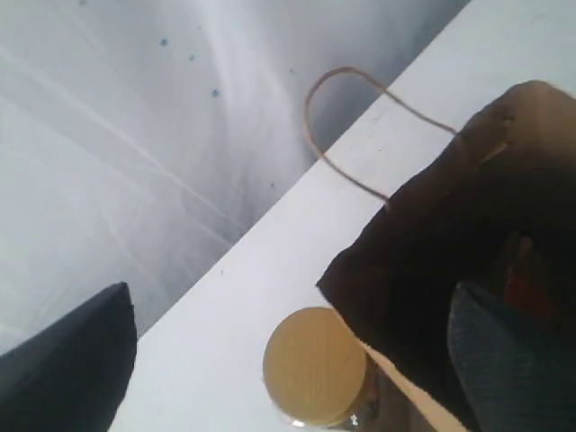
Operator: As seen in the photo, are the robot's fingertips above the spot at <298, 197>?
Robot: no
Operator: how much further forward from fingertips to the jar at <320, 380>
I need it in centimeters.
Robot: 18.9 cm
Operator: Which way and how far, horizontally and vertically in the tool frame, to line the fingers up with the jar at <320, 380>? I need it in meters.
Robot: 0.026 m right; 0.198 m down
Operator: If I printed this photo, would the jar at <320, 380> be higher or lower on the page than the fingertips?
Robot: lower
